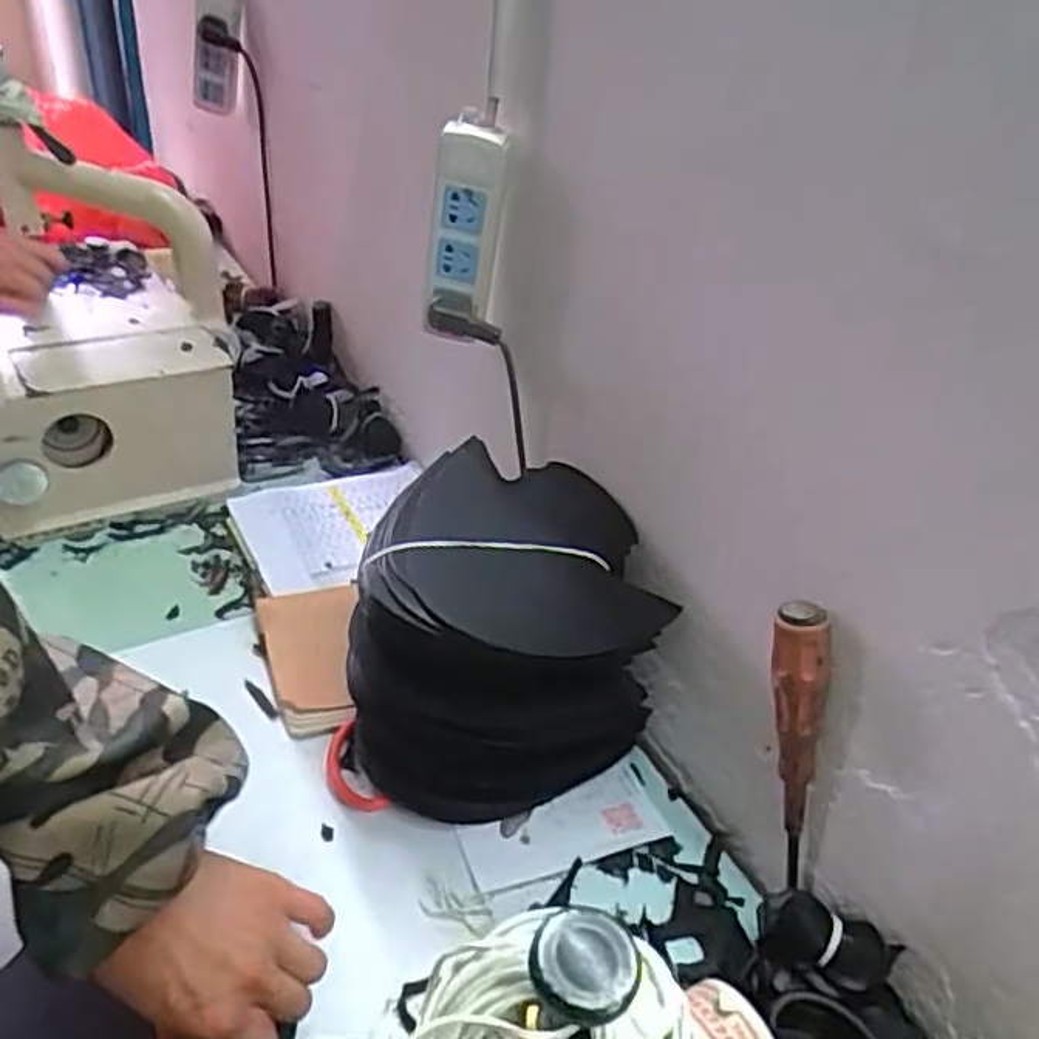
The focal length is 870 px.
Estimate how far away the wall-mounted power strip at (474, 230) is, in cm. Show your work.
Opposite edges: (475, 115), (459, 313)
Physical span ≈ 15.8 cm
Span in pixels = √((475 - 459)² + (313 - 115)²) = 199 px
Distance = focal length × physical span / span in pixels = 870 × 15.8 / 199 = 69.1 cm
